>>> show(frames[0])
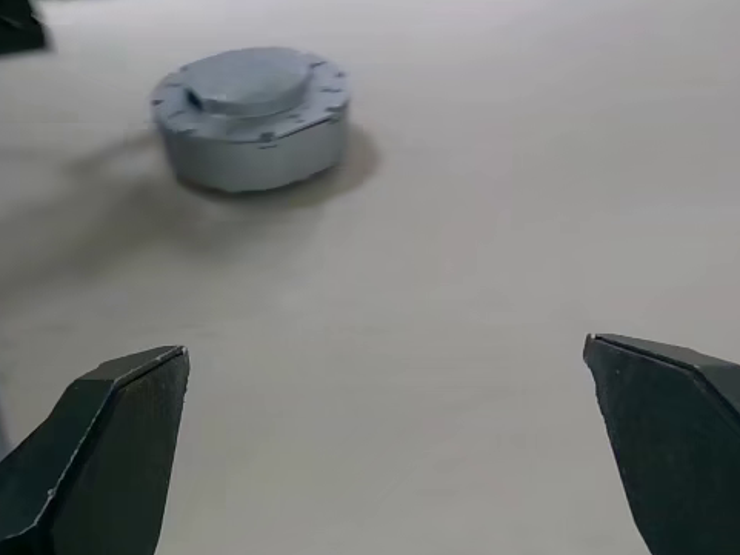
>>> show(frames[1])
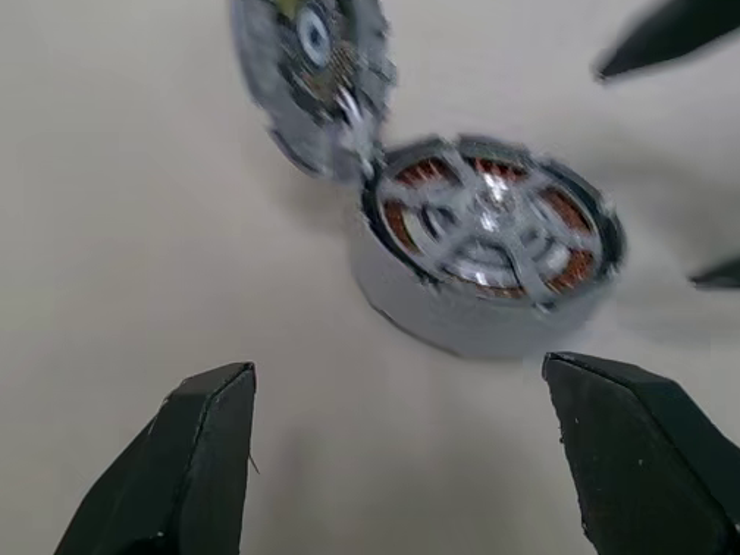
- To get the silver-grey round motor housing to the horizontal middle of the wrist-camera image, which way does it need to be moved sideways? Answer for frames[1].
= left
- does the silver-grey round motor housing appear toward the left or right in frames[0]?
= left
